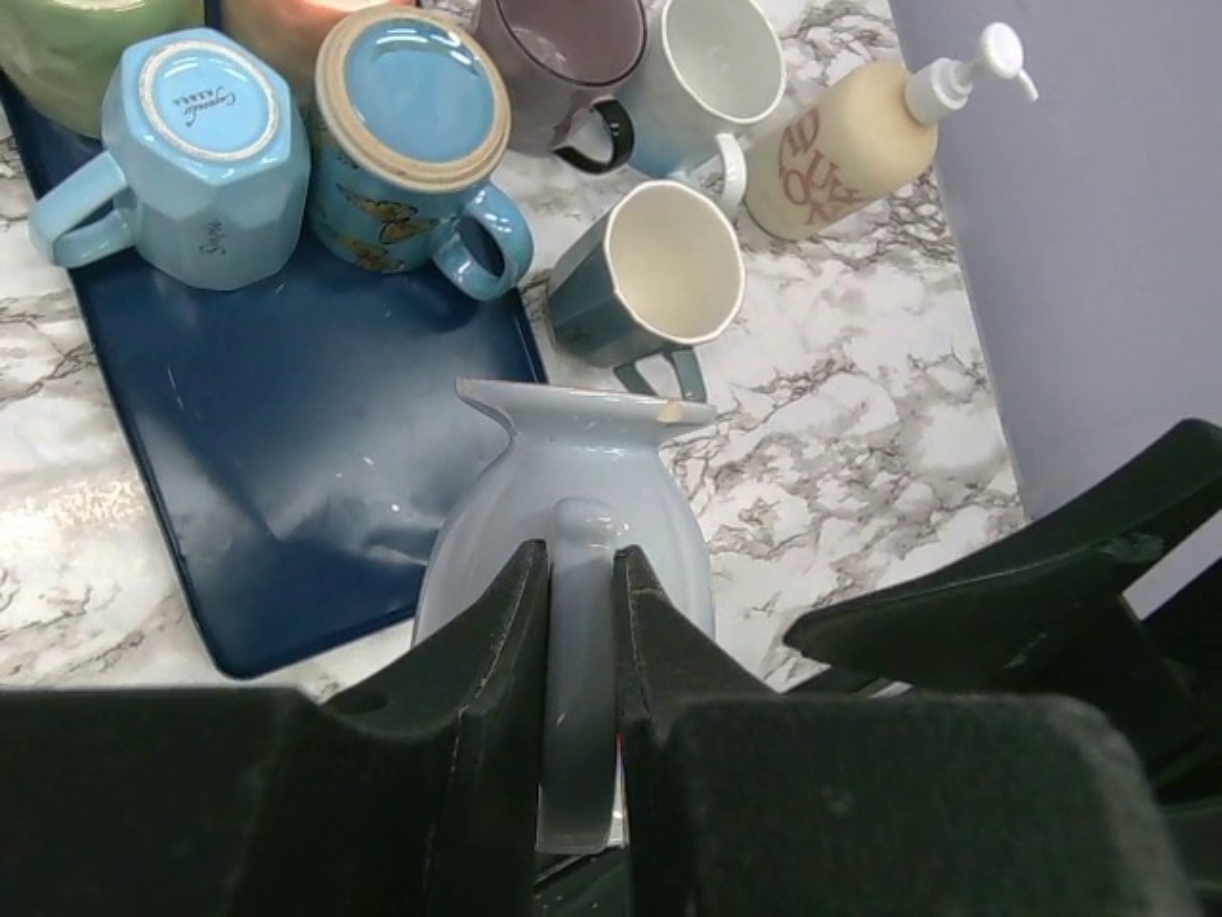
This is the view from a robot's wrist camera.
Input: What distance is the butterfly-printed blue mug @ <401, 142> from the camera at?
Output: 0.314 m
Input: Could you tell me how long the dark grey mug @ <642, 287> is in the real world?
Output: 0.111 m
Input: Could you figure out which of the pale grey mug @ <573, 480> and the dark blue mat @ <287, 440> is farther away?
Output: the dark blue mat
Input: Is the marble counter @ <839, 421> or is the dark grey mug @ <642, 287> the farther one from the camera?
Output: the marble counter
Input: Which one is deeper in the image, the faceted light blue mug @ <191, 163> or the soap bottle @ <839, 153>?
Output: the soap bottle
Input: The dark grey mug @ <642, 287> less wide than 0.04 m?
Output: no
